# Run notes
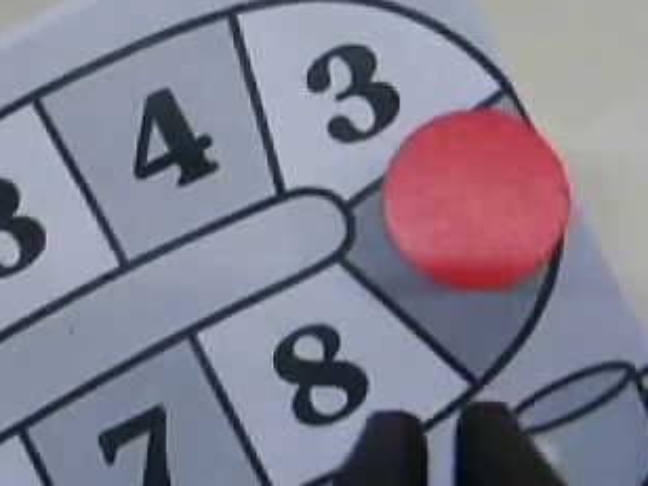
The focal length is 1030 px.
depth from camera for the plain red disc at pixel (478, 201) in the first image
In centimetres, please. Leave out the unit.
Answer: 18.4
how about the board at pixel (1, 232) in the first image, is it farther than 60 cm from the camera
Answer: No.
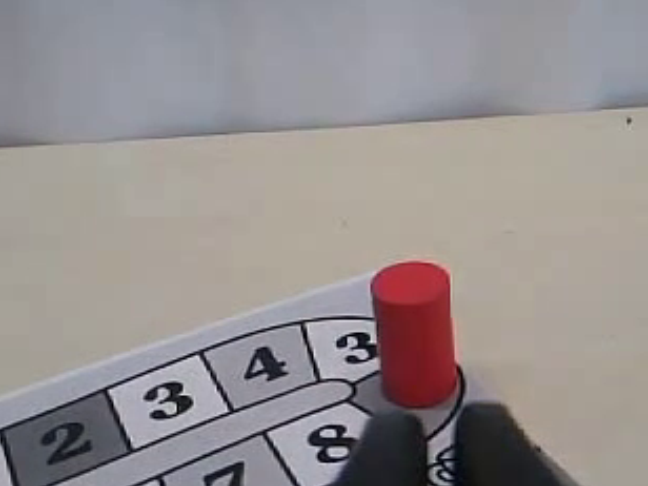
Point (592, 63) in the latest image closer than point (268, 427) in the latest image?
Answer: No.
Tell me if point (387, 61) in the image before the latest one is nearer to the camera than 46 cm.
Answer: Yes.
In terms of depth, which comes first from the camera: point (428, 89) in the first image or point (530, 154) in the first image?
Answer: point (530, 154) in the first image
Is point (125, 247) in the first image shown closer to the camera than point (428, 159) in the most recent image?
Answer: Yes.
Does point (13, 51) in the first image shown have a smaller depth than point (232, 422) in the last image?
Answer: Yes.
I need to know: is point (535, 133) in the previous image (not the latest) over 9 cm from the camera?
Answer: Yes.
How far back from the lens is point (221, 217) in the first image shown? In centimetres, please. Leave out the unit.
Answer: 24.6
